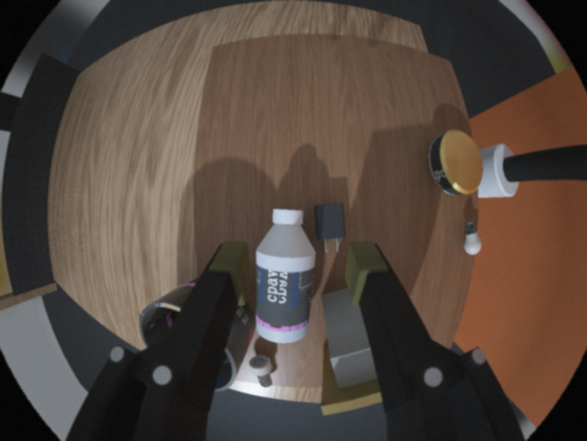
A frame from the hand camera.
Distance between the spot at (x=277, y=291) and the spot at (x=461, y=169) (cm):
25.5
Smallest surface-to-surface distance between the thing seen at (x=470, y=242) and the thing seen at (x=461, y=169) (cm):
3.9
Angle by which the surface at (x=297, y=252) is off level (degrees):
42
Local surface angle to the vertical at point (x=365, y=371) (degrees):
90
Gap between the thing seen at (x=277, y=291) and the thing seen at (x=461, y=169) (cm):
17.5
